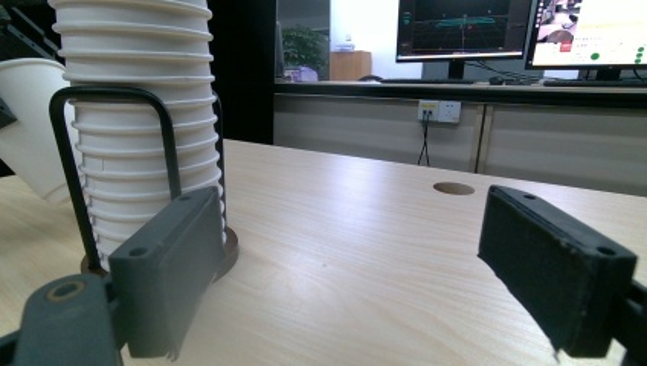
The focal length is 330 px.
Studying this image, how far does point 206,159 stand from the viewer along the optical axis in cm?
22.3

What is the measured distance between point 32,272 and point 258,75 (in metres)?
1.287

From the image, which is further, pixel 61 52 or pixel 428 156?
pixel 428 156

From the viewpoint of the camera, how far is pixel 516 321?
0.624 feet

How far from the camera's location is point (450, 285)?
8.77 inches

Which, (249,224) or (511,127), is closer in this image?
(249,224)

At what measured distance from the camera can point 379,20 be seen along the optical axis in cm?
444.3

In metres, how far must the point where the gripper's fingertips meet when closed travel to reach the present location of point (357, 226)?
0.206

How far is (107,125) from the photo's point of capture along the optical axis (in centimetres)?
18.4

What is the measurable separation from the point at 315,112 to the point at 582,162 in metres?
1.157

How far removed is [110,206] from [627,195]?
0.550 meters

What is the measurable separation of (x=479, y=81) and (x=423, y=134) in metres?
0.391

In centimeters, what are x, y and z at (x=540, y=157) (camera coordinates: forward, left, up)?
(124.4, -82.3, 9.2)

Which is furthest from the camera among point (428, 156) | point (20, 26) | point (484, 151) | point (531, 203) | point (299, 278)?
point (428, 156)

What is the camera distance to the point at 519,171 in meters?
1.300

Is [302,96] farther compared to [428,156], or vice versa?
[302,96]

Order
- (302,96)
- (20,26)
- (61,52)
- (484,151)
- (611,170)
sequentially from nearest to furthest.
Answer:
(61,52) < (20,26) < (611,170) < (484,151) < (302,96)

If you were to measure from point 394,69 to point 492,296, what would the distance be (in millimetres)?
4616

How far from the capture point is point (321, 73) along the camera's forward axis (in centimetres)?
498.2

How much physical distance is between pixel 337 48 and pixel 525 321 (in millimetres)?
5036

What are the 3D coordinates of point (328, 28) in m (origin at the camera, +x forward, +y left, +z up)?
(4.934, -0.088, 2.299)

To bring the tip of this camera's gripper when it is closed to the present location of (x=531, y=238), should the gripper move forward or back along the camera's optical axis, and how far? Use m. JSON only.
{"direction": "back", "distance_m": 0.033}

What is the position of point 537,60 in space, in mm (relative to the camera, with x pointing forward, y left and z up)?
(1436, -938, 533)

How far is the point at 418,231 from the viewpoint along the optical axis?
11.98 inches

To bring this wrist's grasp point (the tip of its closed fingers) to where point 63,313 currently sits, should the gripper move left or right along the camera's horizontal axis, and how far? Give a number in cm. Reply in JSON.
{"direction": "left", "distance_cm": 5.0}

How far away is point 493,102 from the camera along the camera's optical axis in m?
1.296

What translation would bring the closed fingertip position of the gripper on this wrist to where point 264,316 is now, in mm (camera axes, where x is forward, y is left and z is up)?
(83, 43, -73)
